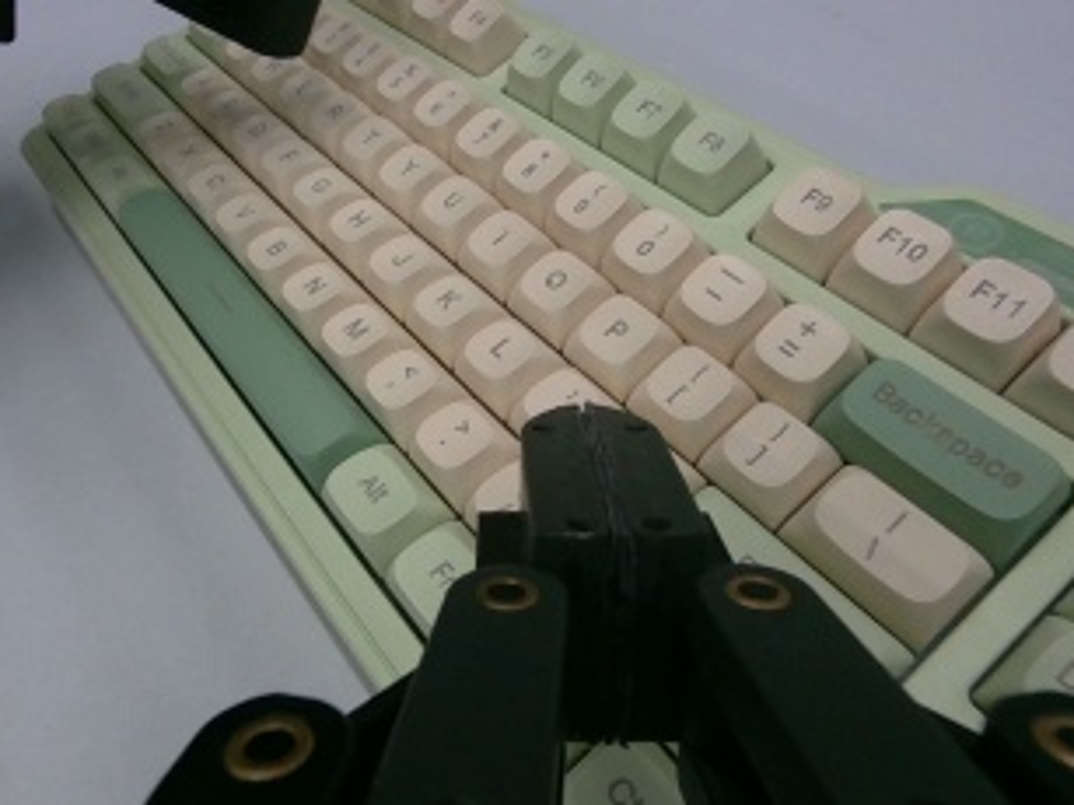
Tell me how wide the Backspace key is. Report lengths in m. 0.018
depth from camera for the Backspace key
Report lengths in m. 0.120
